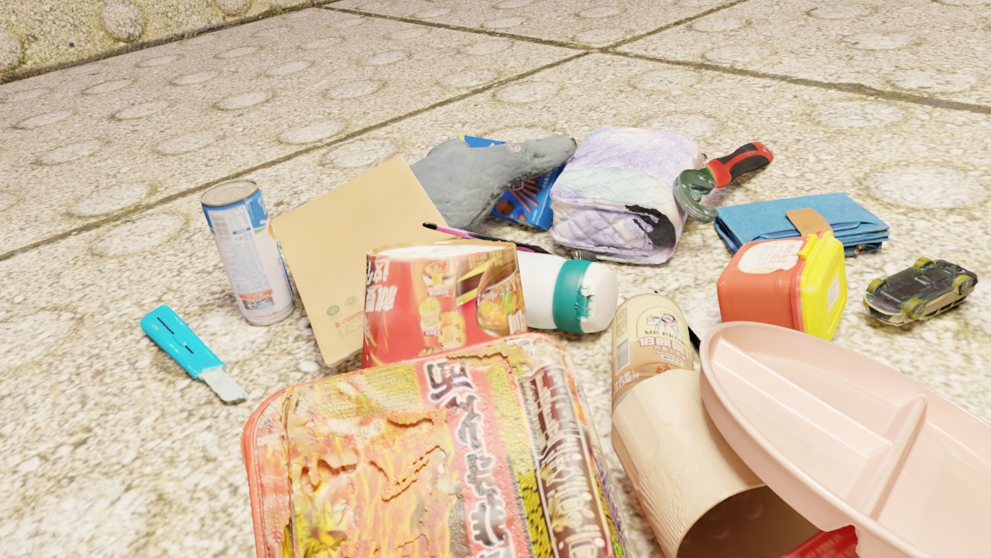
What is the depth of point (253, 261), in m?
0.647
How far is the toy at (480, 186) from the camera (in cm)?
76.1
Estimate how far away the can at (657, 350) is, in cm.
51.4
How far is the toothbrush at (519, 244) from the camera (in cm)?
65.1
